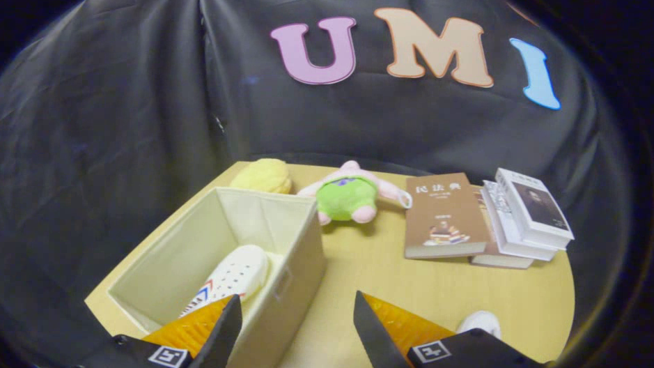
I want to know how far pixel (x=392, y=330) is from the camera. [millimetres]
About 87 millimetres.
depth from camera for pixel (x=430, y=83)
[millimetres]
That's 612 millimetres.
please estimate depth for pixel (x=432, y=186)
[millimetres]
I'd say 534 millimetres.
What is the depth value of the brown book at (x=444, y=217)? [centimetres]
The camera is 41.9 centimetres from the brown book at (x=444, y=217).
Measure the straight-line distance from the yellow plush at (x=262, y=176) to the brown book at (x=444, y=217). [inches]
16.9 inches or so.
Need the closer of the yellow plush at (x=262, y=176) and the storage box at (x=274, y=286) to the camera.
The storage box is closer.
